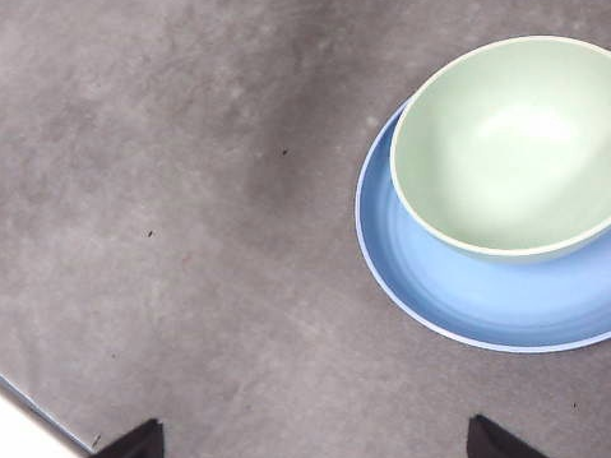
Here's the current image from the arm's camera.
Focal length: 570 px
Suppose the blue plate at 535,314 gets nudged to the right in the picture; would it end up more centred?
no

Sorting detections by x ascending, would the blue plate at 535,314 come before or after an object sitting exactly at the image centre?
after

